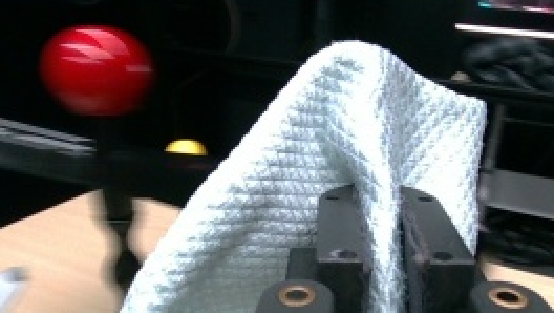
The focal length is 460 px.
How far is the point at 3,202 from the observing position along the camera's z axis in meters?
1.21

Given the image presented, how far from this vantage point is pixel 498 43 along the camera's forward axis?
1104 mm

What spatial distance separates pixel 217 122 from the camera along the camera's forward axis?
5.046 ft

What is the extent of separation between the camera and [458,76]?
1222mm

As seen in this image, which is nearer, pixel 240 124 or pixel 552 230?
pixel 240 124

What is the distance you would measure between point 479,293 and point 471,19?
1.58 metres

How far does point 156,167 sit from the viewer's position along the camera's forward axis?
16.2cm

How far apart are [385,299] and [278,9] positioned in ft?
4.44

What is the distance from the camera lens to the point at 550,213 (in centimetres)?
155.4

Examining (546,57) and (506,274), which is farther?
(546,57)

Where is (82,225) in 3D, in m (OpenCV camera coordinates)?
(-0.236, 0.086, 0.584)

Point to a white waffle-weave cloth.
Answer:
[305,198]

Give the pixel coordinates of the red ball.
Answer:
(95,68)

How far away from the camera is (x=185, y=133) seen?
1581 mm

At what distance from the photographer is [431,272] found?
0.224 ft

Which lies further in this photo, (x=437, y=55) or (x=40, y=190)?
(x=437, y=55)

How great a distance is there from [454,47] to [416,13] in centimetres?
19.1

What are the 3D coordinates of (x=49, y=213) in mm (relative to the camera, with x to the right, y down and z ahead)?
(-289, 74, 615)

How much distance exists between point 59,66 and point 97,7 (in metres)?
1.30
